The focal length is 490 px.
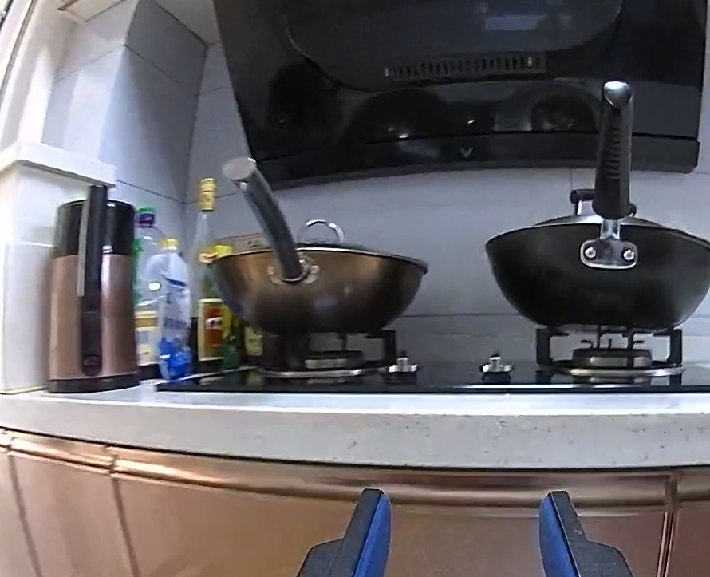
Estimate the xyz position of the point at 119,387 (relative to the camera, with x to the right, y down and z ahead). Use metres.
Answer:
(-0.328, 0.117, 0.609)

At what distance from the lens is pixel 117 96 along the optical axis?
0.91 m

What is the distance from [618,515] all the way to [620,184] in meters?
0.30

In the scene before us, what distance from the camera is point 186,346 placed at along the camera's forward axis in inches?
31.97

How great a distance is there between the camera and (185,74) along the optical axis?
3.732 feet

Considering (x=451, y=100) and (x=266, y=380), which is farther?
(x=451, y=100)

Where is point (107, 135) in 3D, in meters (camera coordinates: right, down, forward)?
(-0.524, -0.331, 0.898)

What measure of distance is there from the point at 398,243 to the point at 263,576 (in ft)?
2.33

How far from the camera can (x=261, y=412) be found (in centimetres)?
41.5

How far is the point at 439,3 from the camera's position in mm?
657

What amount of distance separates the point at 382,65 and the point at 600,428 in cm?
62.0

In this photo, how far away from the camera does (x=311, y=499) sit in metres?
0.40

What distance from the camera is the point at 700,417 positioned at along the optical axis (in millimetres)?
293

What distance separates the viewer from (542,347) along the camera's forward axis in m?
0.64

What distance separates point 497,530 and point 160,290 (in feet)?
2.08

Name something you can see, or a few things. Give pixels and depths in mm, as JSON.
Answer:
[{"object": "white countertop", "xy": [493, 423], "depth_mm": 349}, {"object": "bronze wok", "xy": [317, 291], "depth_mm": 625}, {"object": "copper kettle", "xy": [90, 295], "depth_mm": 559}, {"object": "black wok", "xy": [601, 279], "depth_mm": 499}]

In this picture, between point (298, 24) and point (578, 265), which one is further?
point (298, 24)
